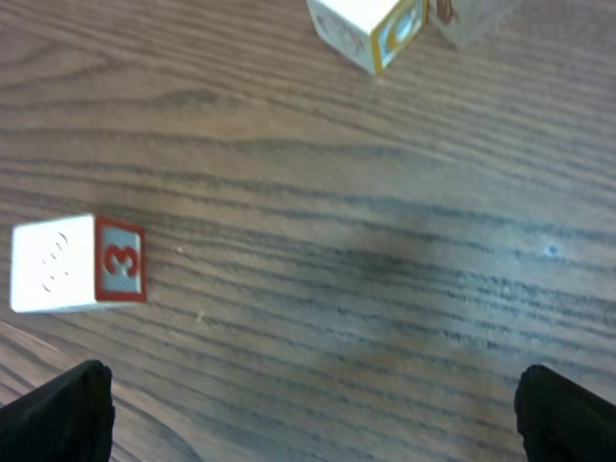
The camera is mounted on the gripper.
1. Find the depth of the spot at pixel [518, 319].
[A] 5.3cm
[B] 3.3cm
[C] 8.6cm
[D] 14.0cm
D
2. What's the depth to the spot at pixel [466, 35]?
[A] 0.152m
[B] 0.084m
A
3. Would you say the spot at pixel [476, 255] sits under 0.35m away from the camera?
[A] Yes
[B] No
A
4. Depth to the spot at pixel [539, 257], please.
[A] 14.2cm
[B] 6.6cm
A
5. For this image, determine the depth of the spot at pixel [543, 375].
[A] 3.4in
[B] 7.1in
A
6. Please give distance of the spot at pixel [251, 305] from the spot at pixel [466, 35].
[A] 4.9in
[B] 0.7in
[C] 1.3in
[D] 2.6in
A
